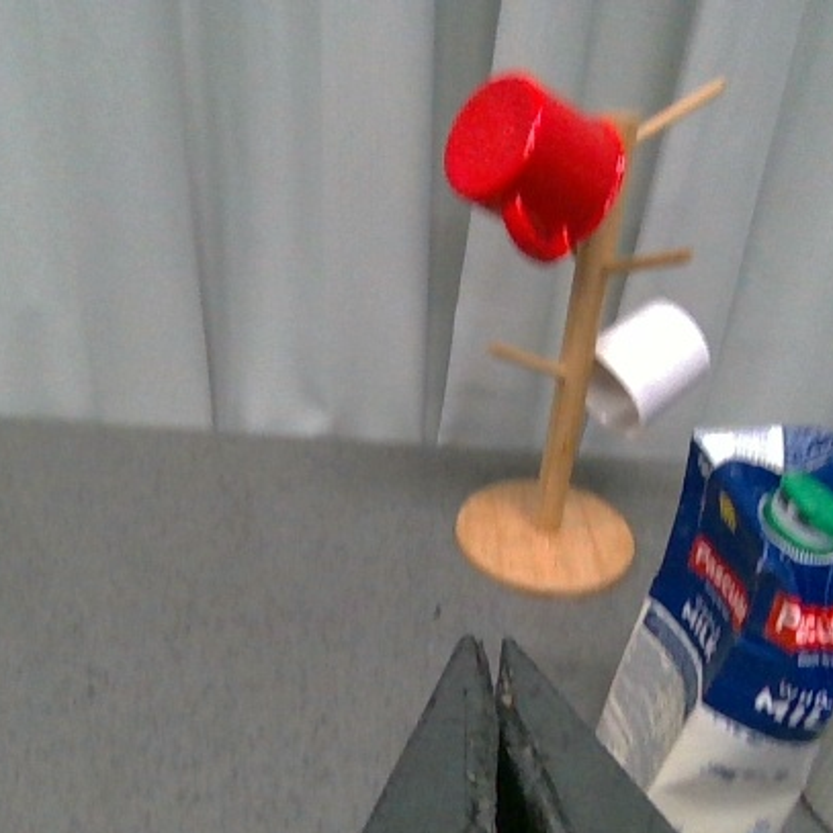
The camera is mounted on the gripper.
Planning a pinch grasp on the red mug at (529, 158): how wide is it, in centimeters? 6.0
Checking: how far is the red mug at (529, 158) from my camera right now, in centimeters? 39.0
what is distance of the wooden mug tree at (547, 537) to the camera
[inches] 23.3
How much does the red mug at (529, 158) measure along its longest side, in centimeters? 9.3
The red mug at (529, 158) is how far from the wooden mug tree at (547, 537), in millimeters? 280
